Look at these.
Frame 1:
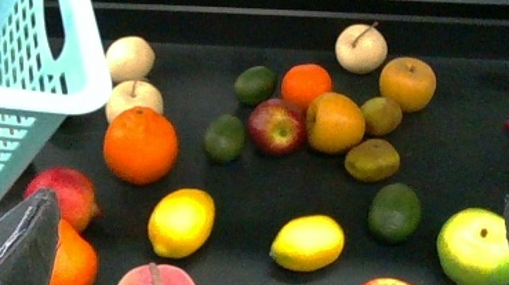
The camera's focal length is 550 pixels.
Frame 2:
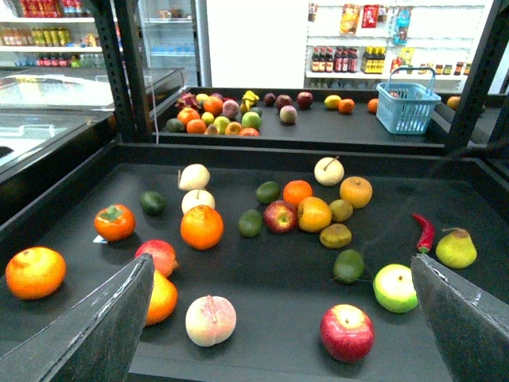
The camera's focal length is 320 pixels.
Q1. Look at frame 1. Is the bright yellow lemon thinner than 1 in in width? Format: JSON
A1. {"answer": false}

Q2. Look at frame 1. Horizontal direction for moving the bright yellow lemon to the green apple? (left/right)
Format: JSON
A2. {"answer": "right"}

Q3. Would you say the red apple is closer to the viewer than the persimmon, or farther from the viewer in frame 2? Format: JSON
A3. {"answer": "closer"}

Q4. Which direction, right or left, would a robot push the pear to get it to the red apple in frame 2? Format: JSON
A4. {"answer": "left"}

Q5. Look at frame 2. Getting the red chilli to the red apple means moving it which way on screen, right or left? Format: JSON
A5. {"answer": "left"}

